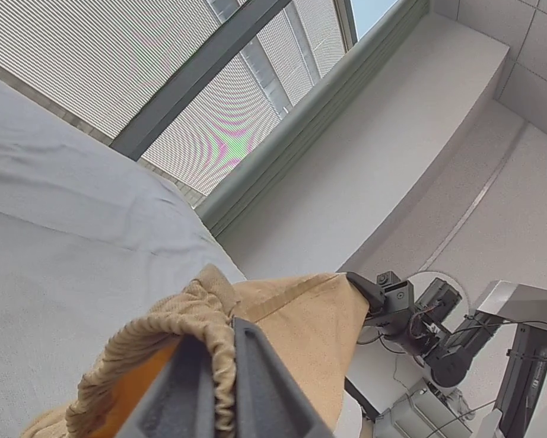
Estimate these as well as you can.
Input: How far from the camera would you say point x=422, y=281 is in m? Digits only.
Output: 2.59
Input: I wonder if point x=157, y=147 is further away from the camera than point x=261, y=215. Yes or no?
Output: no
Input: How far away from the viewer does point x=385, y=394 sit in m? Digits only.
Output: 2.55
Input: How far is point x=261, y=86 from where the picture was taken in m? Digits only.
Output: 1.74
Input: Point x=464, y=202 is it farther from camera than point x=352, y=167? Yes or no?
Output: yes
